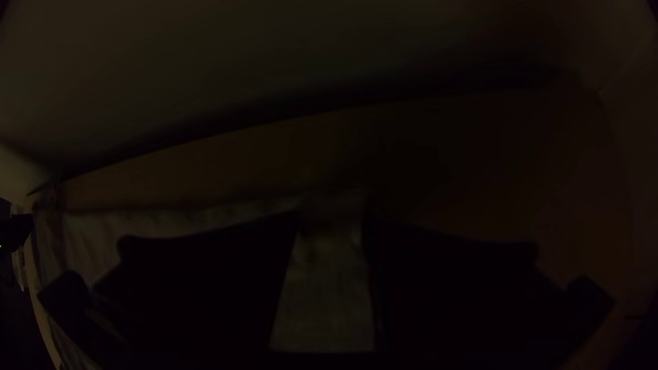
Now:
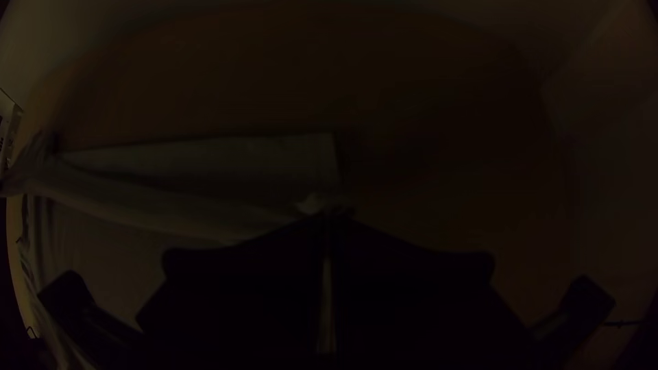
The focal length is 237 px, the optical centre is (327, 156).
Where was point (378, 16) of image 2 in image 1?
[451, 120]
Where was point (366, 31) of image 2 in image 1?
[439, 181]
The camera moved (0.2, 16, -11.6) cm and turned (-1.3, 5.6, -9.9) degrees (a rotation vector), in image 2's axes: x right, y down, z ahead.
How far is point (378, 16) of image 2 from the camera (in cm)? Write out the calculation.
Match in image 1: (451, 120)
Lens distortion: too large to triangulate
Depth ≈ 24.8 cm
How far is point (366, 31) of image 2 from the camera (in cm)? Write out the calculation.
Match in image 1: (439, 181)
Lens distortion: too large to triangulate
Depth ≈ 23.7 cm
